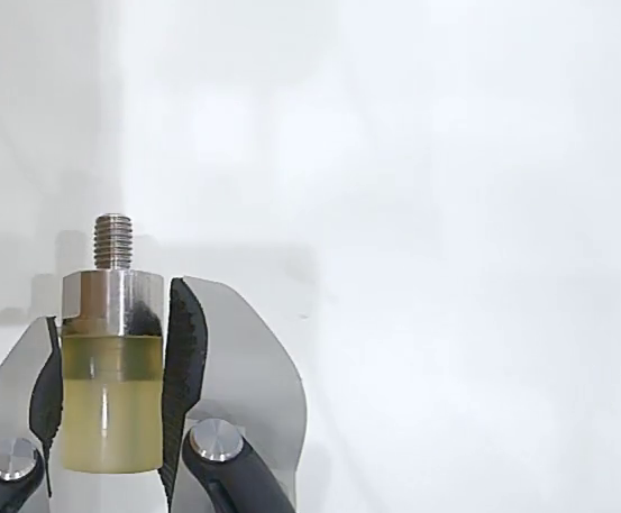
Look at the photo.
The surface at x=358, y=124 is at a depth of 18cm.
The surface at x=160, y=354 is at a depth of 11cm.
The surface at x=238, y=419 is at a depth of 9cm.
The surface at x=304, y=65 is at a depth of 18cm.
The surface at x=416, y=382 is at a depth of 17cm.
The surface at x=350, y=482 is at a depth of 16cm.
